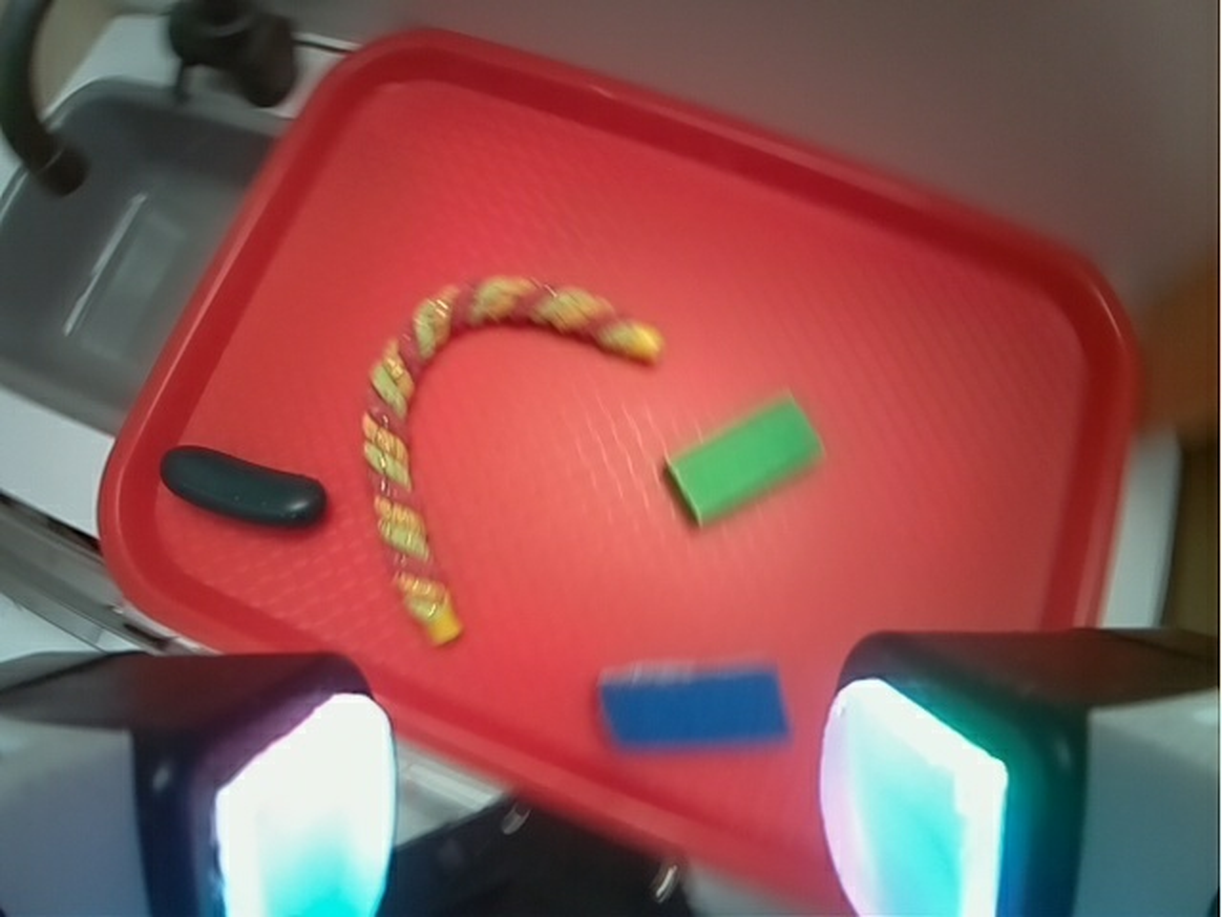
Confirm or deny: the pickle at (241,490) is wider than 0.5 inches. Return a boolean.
true

